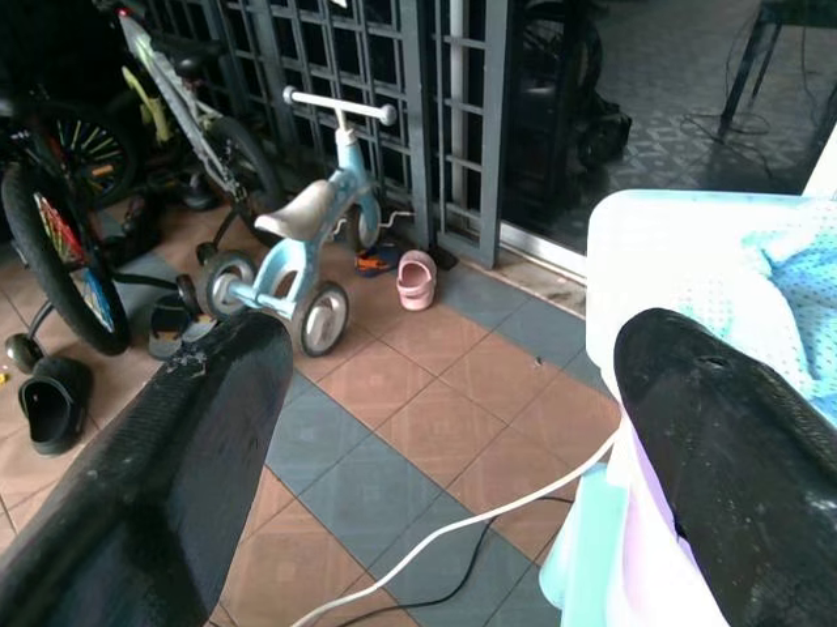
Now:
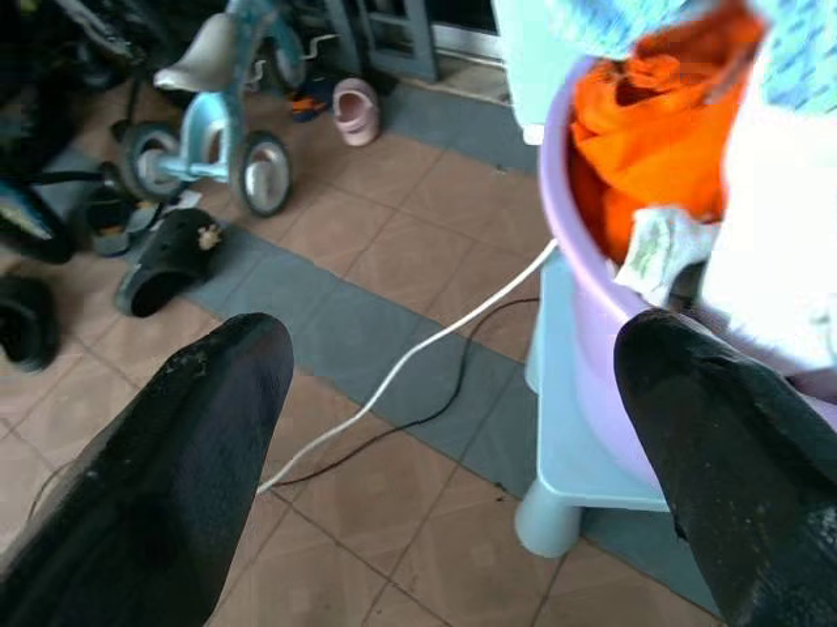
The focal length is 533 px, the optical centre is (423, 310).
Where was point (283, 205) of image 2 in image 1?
[331, 349]
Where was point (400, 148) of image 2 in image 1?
[450, 321]
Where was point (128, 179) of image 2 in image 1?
[201, 295]
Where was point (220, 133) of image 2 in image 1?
[294, 274]
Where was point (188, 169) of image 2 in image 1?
[256, 297]
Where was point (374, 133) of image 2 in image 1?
[429, 302]
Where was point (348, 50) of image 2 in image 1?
[421, 227]
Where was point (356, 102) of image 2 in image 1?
[418, 272]
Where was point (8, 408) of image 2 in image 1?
[10, 488]
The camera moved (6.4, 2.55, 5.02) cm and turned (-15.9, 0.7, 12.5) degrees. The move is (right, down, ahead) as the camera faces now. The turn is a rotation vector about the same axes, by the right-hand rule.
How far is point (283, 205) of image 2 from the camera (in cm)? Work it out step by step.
In image 1: (331, 349)
Lens distortion: small
With the camera's turn undone = (331, 349) rotated by (15.9, -0.7, -12.5) degrees = (318, 221)
Parallax in x = 318 − 283 = 35 px
Pixels from centre = 318 − 423 = -105 px
Depth = (focal length × move right − pixels from centre × move ahead) / parallax = (533 × 6.4 − (-105) × 5.02) / 35 = (3411.2 − (-527.1)) / 35 = 3938.3 / 35 = 112.5 cm
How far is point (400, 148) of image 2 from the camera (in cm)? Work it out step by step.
In image 1: (450, 321)
Lens distortion: small
With the camera's turn undone = (450, 321) rotated by (15.9, -0.7, -12.5) degrees = (430, 166)
Parallax in x = 430 − 400 = 30 px
Pixels from centre = 430 − 423 = 7 px
Depth = (focal length × move right − pixels from centre × move ahead) / parallax = (533 × 6.4 − 7 × 5.02) / 30 = (3411.2 − 35.14) / 30 = 3376.06 / 30 = 112.5 cm
